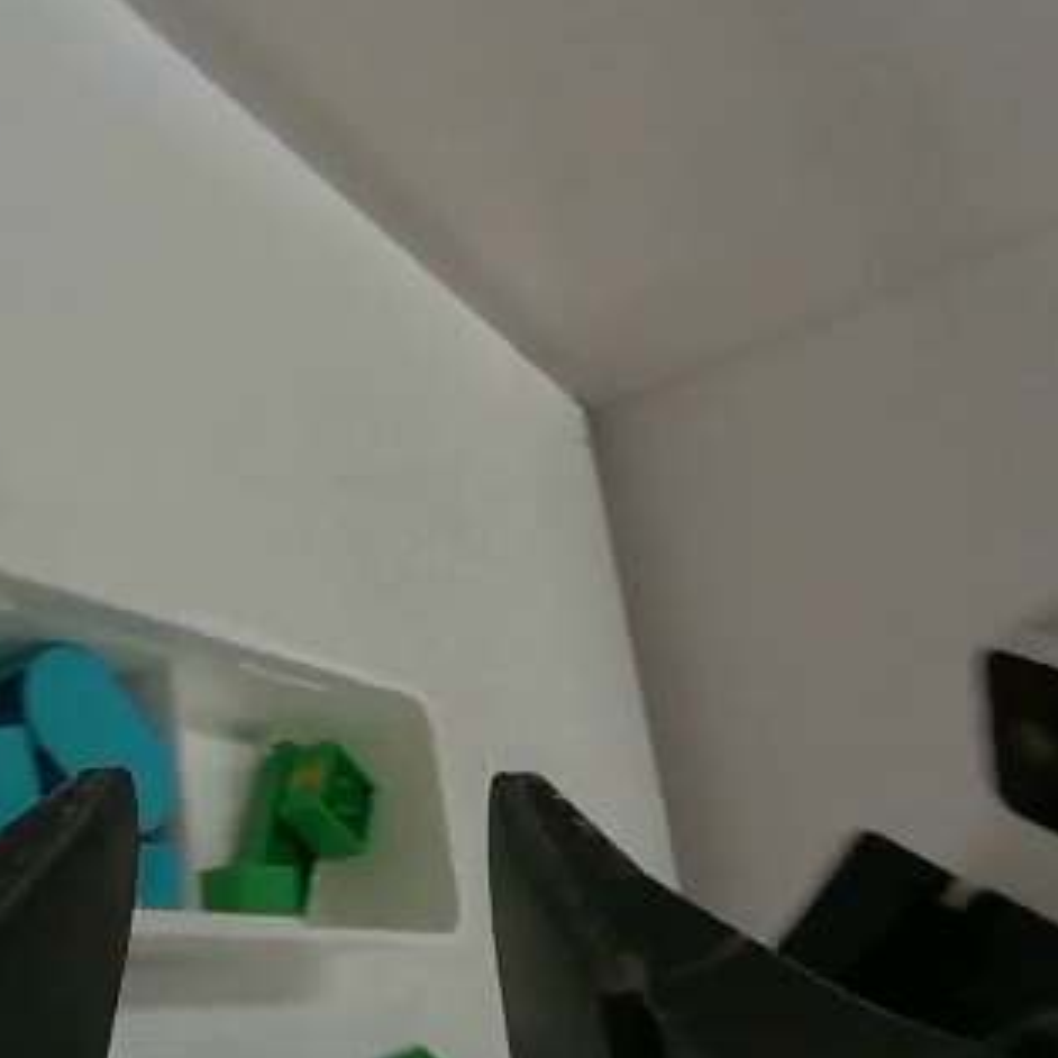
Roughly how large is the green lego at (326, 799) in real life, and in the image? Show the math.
Actual span: about 4.2 cm
Opposite edges: (323, 857), (330, 743)
Span in the image = sqrt((330 - 323)^2 + (857 - 743)^2) = 114 px
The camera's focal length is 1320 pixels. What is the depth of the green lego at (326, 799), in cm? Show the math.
Depth = focal length * actual span / span in the image = 1320 * 4.2 / 114 = 48.6 cm
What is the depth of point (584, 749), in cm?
79.0
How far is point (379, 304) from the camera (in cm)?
73.2
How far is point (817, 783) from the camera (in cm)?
87.2
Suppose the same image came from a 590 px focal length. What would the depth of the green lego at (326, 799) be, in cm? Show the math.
Depth = focal length * actual span / span in the image = 590 * 4.2 / 114 = 21.7 cm
